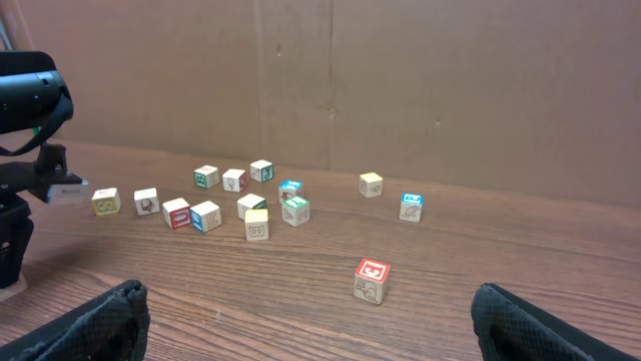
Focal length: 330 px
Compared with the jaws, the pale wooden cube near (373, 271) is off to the right.
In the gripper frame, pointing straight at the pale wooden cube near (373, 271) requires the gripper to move down.
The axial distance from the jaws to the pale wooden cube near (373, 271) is 19 cm.
